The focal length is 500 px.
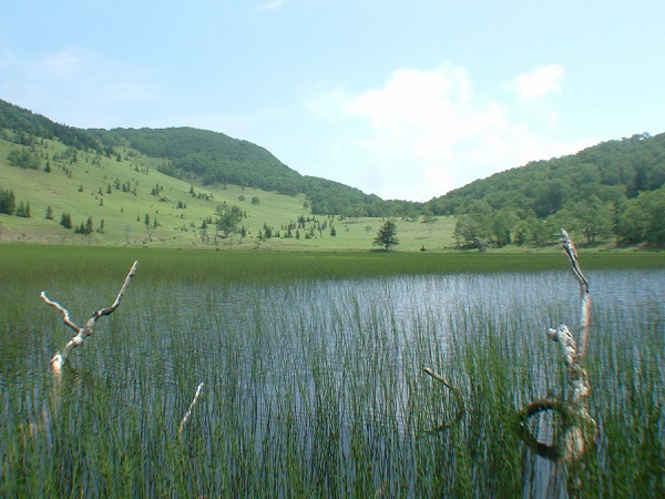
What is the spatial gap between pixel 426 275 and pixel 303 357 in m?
26.7

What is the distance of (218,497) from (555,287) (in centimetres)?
2545

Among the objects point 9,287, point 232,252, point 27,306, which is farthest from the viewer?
point 232,252

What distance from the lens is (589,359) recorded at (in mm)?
8542

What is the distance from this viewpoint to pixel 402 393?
30.6 feet

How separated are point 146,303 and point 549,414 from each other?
48.3ft

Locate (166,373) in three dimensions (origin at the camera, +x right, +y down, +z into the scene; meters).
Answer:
(-3.53, 2.63, 10.36)

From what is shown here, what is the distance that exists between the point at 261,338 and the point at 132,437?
7.20 metres

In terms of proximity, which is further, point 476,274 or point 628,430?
point 476,274

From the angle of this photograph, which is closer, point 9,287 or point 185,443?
point 185,443

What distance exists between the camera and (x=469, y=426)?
701 centimetres

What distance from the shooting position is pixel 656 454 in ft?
20.0

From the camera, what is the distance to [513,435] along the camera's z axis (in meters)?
6.21

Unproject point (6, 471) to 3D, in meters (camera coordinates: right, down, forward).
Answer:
(-3.50, 2.38, 5.08)

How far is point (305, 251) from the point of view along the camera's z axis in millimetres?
79468

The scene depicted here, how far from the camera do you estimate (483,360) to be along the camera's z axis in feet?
25.4

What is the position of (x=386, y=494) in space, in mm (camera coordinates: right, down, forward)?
(606, 2817, 5820)

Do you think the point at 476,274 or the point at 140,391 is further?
the point at 476,274

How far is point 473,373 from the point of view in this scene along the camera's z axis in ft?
24.3

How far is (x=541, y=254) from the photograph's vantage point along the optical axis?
238 ft

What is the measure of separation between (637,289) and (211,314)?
22.0 meters

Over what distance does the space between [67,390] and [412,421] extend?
18.4ft

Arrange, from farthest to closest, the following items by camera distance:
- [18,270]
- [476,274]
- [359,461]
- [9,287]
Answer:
[476,274] > [18,270] > [9,287] > [359,461]
